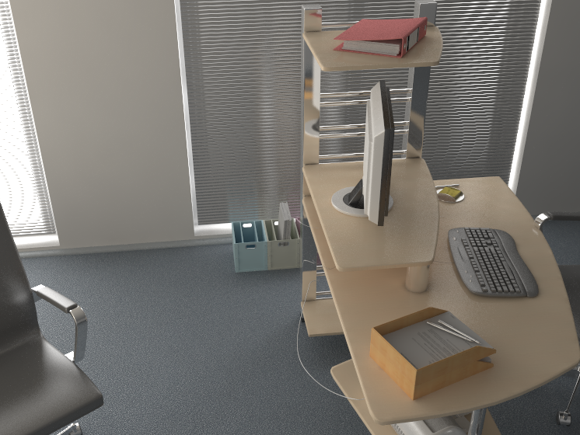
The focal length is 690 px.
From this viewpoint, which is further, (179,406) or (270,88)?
(270,88)

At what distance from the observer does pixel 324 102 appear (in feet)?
9.78

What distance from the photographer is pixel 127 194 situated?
13.0ft

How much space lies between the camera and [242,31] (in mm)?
3676

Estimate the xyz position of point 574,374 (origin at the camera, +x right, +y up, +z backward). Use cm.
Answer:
(125, -69, -305)

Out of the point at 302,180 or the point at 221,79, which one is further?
the point at 221,79

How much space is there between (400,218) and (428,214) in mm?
116

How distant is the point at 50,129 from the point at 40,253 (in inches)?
31.2

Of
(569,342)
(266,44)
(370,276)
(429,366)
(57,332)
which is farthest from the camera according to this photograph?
(266,44)

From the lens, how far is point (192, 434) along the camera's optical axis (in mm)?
2855

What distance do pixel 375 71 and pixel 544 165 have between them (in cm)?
125

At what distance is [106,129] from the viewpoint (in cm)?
377

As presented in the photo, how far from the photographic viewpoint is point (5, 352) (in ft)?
8.39

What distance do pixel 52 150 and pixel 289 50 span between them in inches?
55.6

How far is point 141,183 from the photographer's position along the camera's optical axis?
395 centimetres

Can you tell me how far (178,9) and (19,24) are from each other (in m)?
0.80

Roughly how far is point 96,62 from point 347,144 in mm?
1480

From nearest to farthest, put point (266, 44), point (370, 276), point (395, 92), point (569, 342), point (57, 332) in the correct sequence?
point (569, 342), point (370, 276), point (395, 92), point (57, 332), point (266, 44)

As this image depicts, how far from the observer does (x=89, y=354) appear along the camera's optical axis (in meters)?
3.30

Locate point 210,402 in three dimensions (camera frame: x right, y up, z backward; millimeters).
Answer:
(-352, -820, -3019)

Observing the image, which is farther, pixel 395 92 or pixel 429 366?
pixel 395 92

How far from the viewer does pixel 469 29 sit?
3848 millimetres

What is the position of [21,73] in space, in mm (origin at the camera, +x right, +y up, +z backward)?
(-1415, 759, -3619)
